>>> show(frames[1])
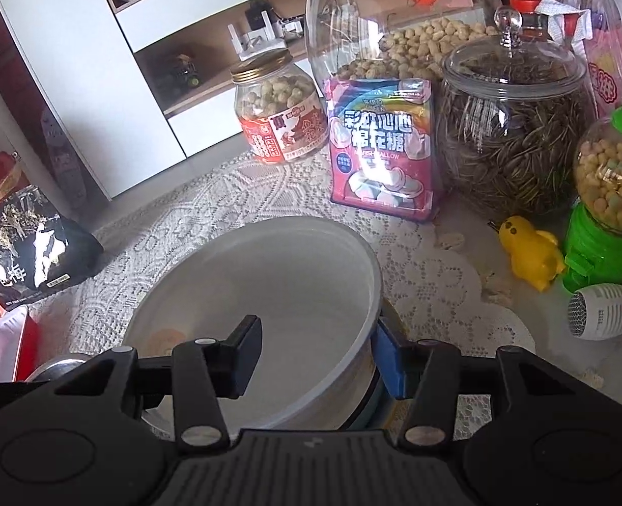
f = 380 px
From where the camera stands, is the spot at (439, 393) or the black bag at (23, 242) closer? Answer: It's the spot at (439, 393).
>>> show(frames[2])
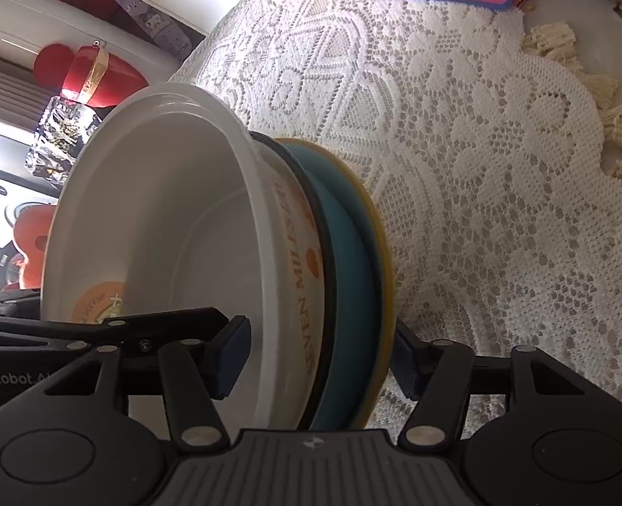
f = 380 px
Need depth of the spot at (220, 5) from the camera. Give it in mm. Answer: The depth is 1365 millimeters.
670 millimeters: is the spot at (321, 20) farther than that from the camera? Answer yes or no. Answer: No.
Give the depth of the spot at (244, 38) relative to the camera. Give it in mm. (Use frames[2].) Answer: 361 millimeters.
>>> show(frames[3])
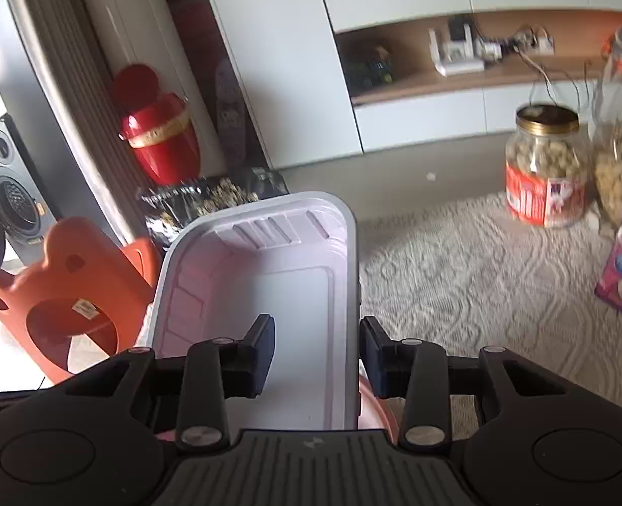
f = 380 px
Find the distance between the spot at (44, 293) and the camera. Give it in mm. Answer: It's roughly 540 millimeters from the lens.
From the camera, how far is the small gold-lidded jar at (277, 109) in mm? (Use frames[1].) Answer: The camera is 468 millimeters from the small gold-lidded jar at (277, 109).
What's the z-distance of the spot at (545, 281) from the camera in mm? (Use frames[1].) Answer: Around 257 millimeters.
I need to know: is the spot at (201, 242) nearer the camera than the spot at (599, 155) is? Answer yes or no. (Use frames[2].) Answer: No.
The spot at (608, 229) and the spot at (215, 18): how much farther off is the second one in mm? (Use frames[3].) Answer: 1076 millimeters, approximately.
